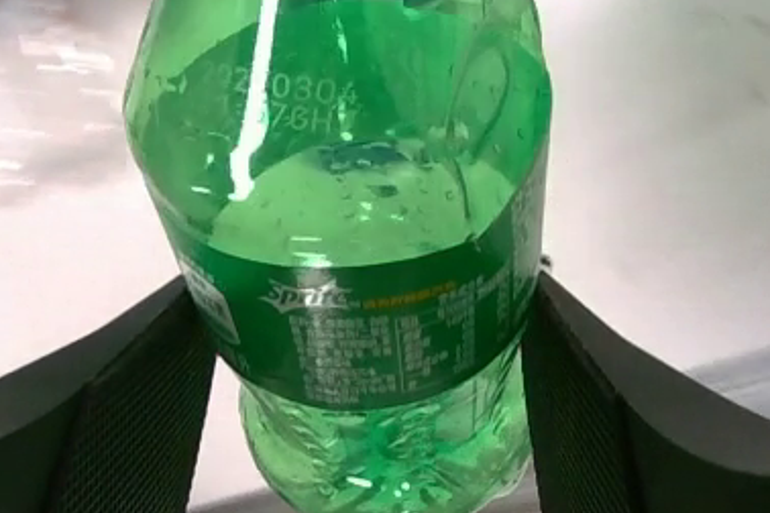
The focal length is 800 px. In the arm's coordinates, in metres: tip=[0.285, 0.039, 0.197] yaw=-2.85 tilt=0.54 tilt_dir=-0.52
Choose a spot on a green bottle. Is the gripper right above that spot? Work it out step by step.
Green bottle: at (343, 157)
Where the gripper would land: (579, 12)
Offset right in the picture ≈ 0.017 m (measured in the arm's xy plane; from this camera angle, the point appears left of the landing spot)
Offset up in the picture ≈ 0.048 m (measured in the arm's xy plane; from this camera angle, the point appears below the landing spot)
Picture right, in the arm's axes = (cos(yaw), sin(yaw)) = (cos(-2.85), sin(-2.85)) = (-0.958, -0.287)
Picture up, in the arm's axes = (-sin(yaw), cos(yaw)) = (0.287, -0.958)
Move = offset right × picture right + offset up × picture up = 0.017 × (-0.958, -0.287) + 0.048 × (0.287, -0.958) = (-0.003, -0.051) m
Target = tip + move = (0.285, 0.039) + (-0.003, -0.051) = (0.282, -0.012) m
Distance to move = √((-0.003)² + (-0.051)²) = 0.051 m
Lined up (within 0.02 m)? 0.051 ≥ 0.02, so no
